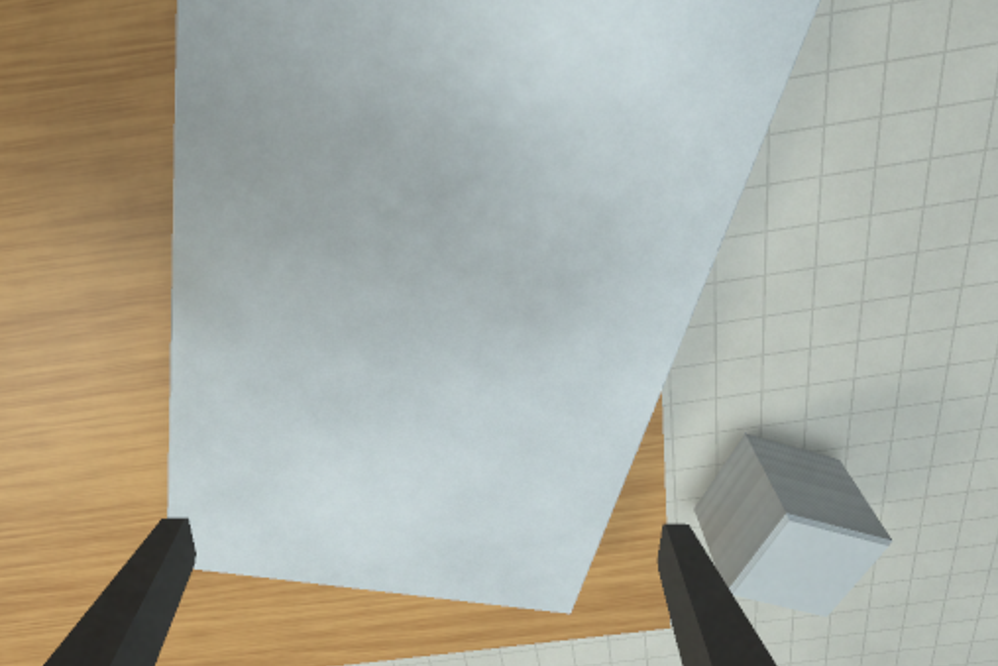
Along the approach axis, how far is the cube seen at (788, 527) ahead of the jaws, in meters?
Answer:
Approx. 0.06 m
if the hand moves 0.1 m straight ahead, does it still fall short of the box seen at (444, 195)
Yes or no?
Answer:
No
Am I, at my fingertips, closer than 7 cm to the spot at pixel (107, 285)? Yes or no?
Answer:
No
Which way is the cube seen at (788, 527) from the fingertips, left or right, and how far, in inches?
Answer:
Right: 4 in
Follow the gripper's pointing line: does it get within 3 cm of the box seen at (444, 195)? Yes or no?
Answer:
No
